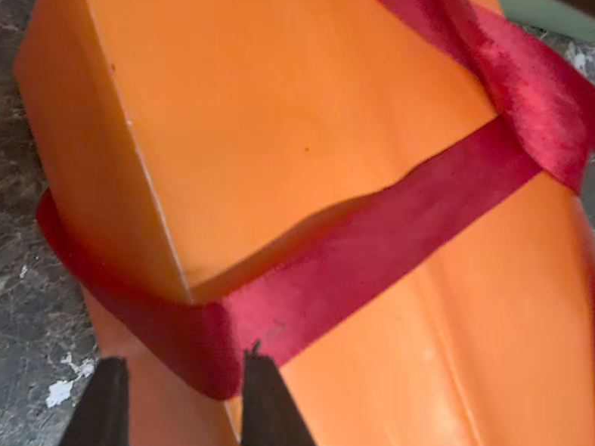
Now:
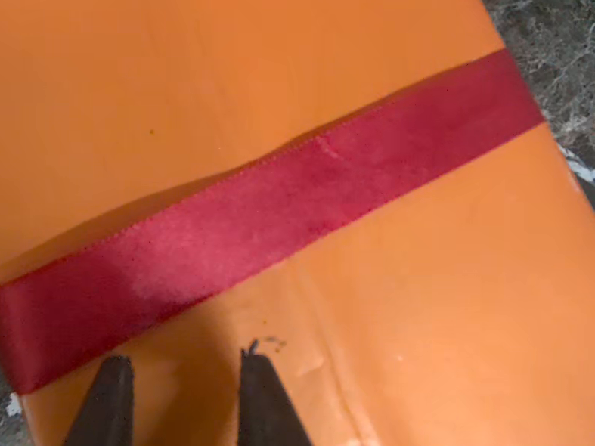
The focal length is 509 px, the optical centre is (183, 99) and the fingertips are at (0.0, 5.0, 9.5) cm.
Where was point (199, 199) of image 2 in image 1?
[360, 217]
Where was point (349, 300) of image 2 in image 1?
[450, 302]
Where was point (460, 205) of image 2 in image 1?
[513, 222]
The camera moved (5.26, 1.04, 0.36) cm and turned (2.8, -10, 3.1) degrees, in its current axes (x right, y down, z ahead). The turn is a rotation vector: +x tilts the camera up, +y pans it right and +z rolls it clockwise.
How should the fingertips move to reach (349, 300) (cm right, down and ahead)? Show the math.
Same point in image 1: (450, 302)
Lens distortion: small
Without the rotation = (450, 302) rotated by (-2.8, 10, -3.1) degrees = (598, 339)
Parallax in x = 598 - 349 = 249 px
Pixels from centre = 598 - 183 = 415 px
Depth = (focal length * move right - pixels from centre * move ahead) / parallax = (509 * 5.26 - 415 * 0.36) / 249 = (2677.34 - 149.4) / 249 = 2527.94 / 249 = 10.2 cm
Right of the camera: about 3.3 cm
Down from the camera: about 3.8 cm
From the fingertips = (right, down, depth) - fingertips = (3.3, 3.8, 10.2) - (0.0, 5.0, 9.5) = (3.3, -1.2, 0.7) cm
Would the fingertips close on that exact spot? maybe
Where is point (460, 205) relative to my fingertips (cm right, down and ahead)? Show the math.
Same point in image 1: (513, 222)
Lens distortion: small
Without the rotation = (513, 222) rotated by (-2.8, 10, -3.1) degrees = (671, 245)
Parallax in x = 671 - 460 = 211 px
Pixels from centre = 671 - 183 = 488 px
Depth = (focal length * move right - pixels from centre * move ahead) / parallax = (509 * 5.26 - 488 * 0.36) / 211 = (2677.34 - 175.68) / 211 = 2501.66 / 211 = 11.9 cm
Right of the camera: about 6.6 cm
Down from the camera: about 2.3 cm
From the fingertips = (right, down, depth) - fingertips = (6.6, 2.3, 11.9) - (0.0, 5.0, 9.5) = (6.6, -2.7, 2.4) cm
Would the fingertips close on that exact spot? no
